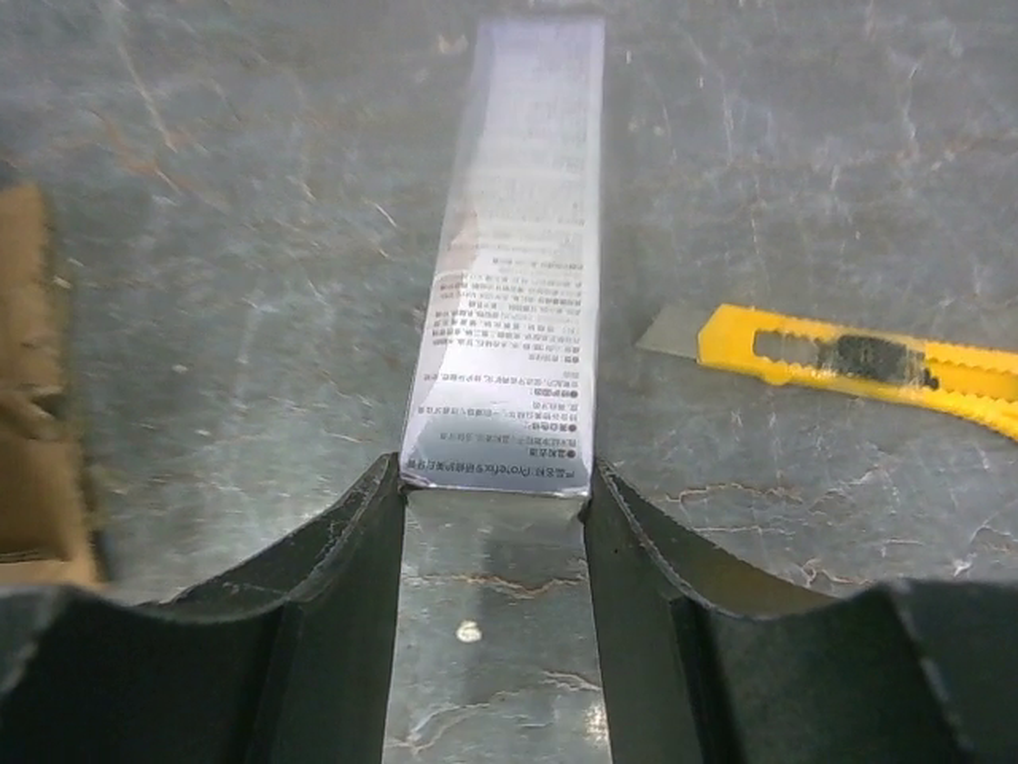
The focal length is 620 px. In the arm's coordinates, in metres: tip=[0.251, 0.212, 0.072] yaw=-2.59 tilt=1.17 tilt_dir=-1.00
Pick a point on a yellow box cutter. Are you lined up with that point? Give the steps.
Yellow box cutter: at (971, 382)
Going straight down, the gripper lands at: (498, 470)
Gap right in the image: about 0.155 m
Gap up in the image: about 0.035 m
Image right, in the arm's axes = (cos(yaw), sin(yaw)) = (cos(-2.59), sin(-2.59)) = (-0.852, -0.524)
Image up, in the arm's axes = (-sin(yaw), cos(yaw)) = (0.524, -0.852)
Move = gap right * image right + gap up * image up = 0.155 * (-0.852, -0.524) + 0.035 * (0.524, -0.852) = (-0.114, -0.111) m
New position = tip + move = (0.251, 0.212) + (-0.114, -0.111) = (0.137, 0.101) m
Distance to move = sqrt((-0.114)^2 + (-0.111)^2) = 0.159 m
Lined up (within 0.02 m)? 0.159 >= 0.02, so no
